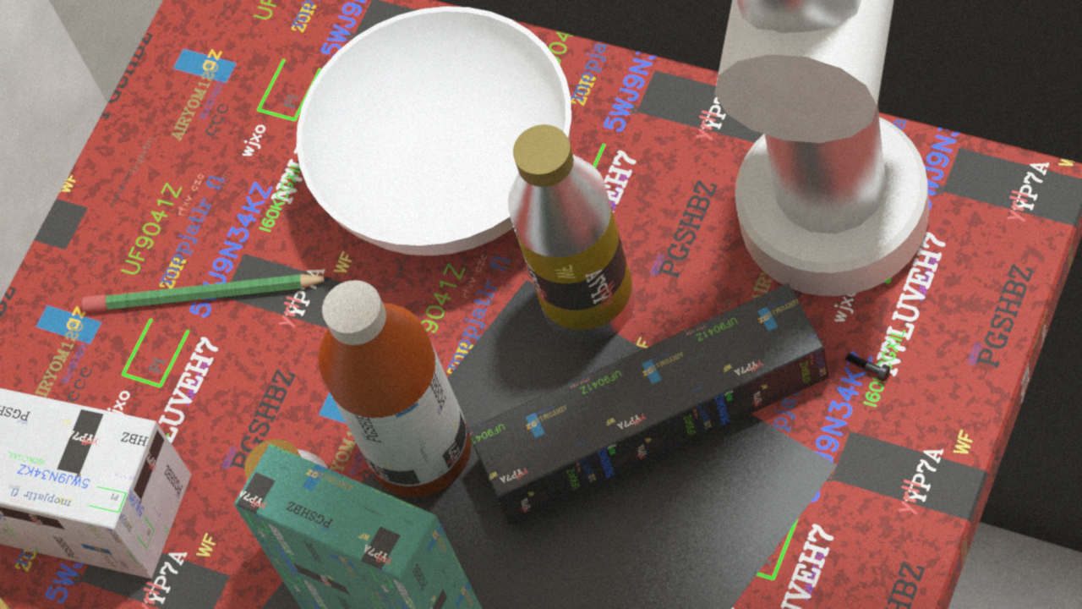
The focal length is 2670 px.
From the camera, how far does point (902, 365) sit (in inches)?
57.81

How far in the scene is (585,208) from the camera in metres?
1.402

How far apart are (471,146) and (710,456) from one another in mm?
250

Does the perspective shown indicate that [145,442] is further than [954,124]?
No

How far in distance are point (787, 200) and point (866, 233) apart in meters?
0.049

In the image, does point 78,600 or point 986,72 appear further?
point 986,72

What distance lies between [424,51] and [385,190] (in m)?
0.086

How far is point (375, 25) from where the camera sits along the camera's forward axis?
1.563 metres

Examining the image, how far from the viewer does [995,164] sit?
59.78 inches

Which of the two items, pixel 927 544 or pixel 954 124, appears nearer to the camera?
pixel 927 544

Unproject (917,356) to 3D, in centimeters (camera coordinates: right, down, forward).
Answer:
(20.7, 2.9, 146.9)

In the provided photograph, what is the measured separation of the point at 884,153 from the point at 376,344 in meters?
0.324

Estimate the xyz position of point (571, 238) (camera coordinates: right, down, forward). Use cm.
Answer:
(1.6, -3.4, 140.7)

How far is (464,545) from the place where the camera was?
1461mm

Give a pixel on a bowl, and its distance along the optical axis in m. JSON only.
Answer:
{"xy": [428, 127], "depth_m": 1.589}

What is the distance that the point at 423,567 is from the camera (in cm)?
128.9

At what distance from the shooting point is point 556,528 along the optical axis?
1.456m

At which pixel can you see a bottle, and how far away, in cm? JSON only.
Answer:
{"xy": [392, 392], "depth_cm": 137.5}

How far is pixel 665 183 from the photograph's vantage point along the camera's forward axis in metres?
1.549
